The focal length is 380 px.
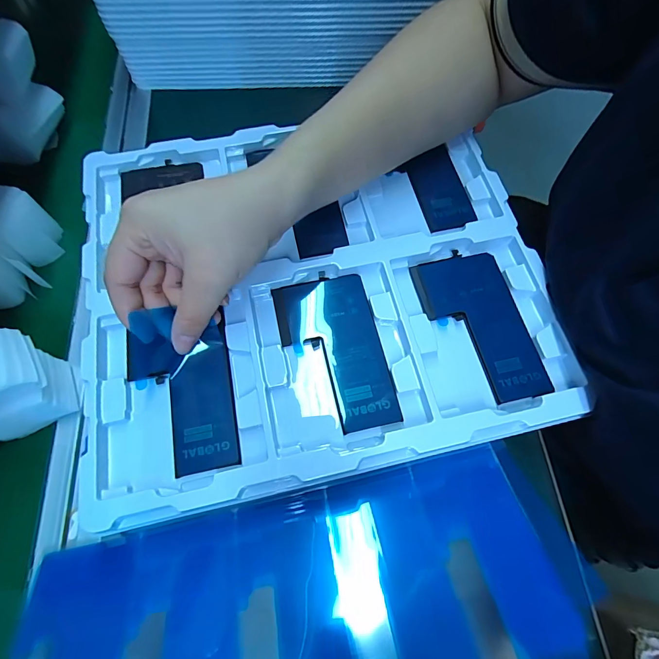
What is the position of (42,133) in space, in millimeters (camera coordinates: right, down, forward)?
(-269, -183, 353)

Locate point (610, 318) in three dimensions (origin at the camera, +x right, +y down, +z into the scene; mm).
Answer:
(153, -6, 206)

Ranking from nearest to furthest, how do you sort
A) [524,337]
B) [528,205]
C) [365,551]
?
[365,551] < [524,337] < [528,205]

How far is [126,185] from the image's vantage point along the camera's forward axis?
0.314 m

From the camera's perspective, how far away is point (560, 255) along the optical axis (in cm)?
24.3

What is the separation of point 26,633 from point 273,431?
17.0cm

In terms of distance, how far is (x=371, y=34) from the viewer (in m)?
0.352

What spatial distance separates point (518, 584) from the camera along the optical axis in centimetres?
21.4

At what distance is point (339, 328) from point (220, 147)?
0.613 ft

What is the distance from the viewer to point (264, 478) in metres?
0.219

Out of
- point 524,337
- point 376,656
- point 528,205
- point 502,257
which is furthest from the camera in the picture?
point 528,205

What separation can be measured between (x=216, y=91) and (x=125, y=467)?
378 mm

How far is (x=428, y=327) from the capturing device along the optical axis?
0.861 ft

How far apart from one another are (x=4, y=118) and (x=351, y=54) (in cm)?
31.9

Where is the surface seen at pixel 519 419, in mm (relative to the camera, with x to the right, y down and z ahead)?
(116, 55, 231)

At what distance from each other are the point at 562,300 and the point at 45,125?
0.463 metres

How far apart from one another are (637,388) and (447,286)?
12.5 centimetres

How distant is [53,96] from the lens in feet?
1.159

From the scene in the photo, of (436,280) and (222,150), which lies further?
(222,150)

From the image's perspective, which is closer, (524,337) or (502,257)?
(524,337)

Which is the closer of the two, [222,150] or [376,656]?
[376,656]

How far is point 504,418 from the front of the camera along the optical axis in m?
0.232

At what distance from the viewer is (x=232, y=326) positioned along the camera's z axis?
0.260 m
